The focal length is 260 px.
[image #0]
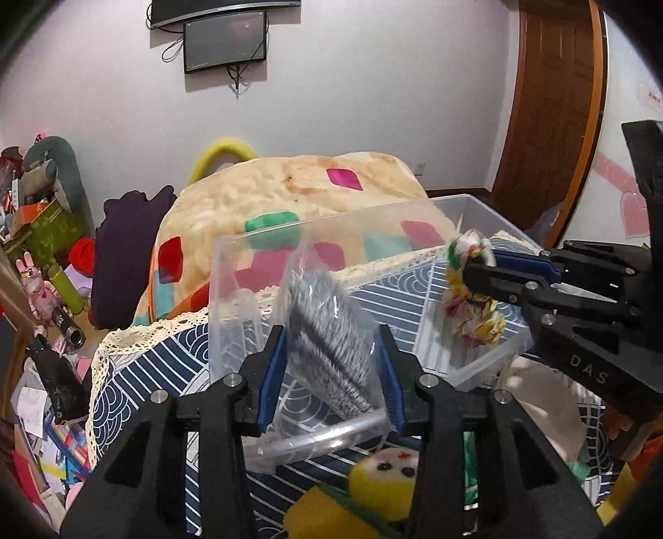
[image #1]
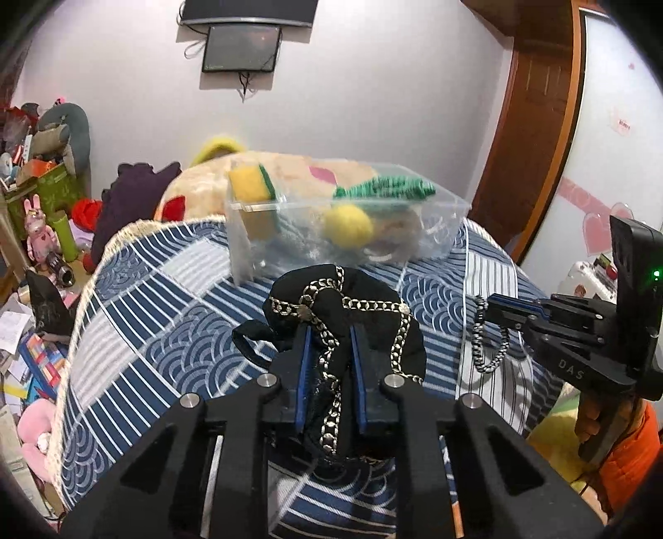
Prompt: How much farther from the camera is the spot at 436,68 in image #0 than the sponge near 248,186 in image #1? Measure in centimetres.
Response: 97.9

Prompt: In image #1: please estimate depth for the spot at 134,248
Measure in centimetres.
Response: 23.2

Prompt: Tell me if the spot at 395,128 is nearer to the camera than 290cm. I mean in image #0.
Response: yep

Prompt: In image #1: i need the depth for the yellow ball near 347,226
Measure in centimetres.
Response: 22.1

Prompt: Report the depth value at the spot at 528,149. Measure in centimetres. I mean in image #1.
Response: 143.3

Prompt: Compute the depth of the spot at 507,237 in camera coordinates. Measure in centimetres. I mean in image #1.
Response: 177.3

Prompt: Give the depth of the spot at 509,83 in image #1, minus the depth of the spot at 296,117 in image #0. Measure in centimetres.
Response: 20.3

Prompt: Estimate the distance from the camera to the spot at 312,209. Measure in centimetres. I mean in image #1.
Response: 19.9

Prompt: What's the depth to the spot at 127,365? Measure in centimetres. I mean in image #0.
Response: 16.4

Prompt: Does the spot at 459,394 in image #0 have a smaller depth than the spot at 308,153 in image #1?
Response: yep

